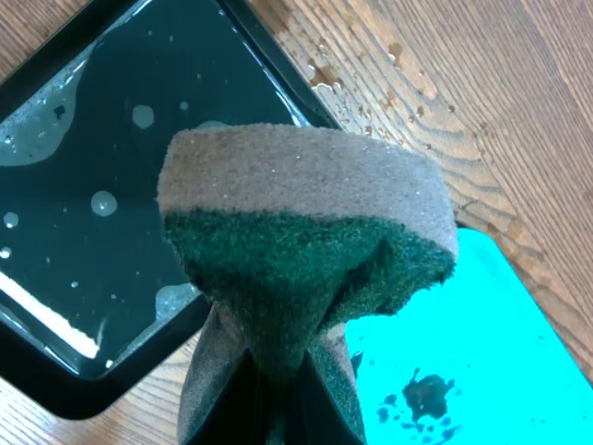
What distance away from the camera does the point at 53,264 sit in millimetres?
274

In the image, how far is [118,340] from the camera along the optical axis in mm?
298

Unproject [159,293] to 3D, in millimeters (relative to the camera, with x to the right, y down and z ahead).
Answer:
(-101, 53, 297)

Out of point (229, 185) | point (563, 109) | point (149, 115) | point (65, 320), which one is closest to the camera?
point (229, 185)

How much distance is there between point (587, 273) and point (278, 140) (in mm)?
425

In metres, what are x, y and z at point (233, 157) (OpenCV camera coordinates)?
(-0.011, -0.011, 0.069)

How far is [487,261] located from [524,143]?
10.0 centimetres

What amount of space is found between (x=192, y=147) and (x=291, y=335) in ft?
0.12

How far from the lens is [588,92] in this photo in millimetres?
342

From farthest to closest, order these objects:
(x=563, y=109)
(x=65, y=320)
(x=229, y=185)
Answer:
(x=563, y=109)
(x=65, y=320)
(x=229, y=185)

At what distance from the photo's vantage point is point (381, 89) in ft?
0.99

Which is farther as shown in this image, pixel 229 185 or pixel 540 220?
pixel 540 220

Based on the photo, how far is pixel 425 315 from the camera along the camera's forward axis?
357mm

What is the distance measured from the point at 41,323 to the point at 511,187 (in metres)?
0.38

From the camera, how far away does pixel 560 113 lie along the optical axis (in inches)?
13.44

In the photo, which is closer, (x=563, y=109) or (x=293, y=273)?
(x=293, y=273)

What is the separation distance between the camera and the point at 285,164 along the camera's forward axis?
6.9 cm

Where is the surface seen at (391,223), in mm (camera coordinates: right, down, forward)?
(16, 0, 72)

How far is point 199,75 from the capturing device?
0.27 m

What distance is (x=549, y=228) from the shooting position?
36.9 centimetres

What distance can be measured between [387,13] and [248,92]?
11.3 centimetres

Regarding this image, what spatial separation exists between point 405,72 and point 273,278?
0.27 meters
